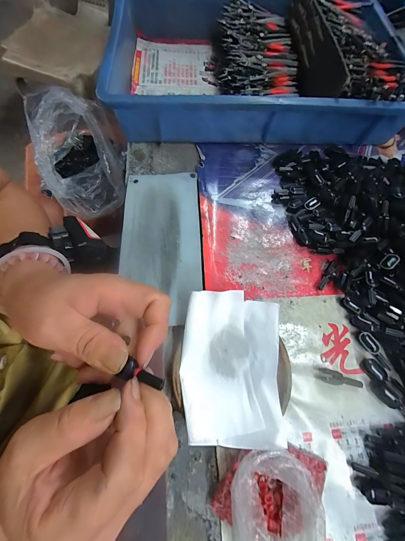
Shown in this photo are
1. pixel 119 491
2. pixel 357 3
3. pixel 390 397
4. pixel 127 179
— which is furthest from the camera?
pixel 357 3

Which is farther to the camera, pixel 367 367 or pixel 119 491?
pixel 367 367

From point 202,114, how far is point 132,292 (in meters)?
0.25

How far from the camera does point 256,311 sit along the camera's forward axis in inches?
10.11

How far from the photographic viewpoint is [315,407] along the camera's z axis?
10.05 inches

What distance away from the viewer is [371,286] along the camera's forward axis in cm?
26.7

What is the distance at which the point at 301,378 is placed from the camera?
0.856ft

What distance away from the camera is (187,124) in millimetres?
306

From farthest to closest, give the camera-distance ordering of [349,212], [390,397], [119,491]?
[349,212] → [390,397] → [119,491]

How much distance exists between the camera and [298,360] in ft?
0.87

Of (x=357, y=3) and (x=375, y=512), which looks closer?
(x=375, y=512)

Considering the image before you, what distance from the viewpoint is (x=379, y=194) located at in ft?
0.93

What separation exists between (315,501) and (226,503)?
70 millimetres

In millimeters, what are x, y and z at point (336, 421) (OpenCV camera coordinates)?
(130, 142, 252)

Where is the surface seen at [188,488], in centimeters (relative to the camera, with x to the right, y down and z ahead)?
(-1.2, 18.3, 23.3)

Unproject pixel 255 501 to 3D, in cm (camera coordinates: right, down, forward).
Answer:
(4.3, 18.4, 22.2)

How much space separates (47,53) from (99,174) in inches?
34.17

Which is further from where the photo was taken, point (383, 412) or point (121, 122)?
point (121, 122)

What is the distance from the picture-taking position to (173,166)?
1.102ft

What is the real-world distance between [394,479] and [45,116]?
671 mm

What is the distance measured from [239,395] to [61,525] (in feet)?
0.51

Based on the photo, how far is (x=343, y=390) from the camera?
261mm

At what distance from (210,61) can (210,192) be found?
292mm
